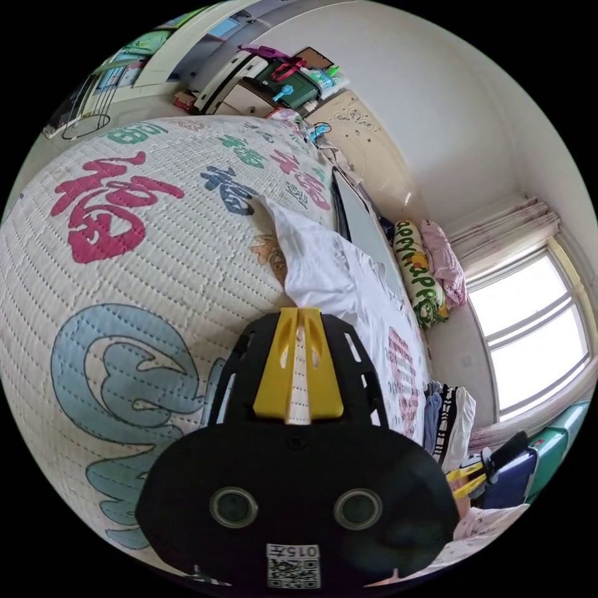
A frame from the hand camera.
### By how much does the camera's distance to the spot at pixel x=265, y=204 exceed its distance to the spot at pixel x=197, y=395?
5.3 inches

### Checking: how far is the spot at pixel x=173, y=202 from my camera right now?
5.8 inches

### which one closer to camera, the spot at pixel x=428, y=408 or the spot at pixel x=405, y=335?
the spot at pixel x=405, y=335

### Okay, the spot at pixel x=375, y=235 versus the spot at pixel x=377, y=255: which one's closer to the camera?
the spot at pixel x=377, y=255

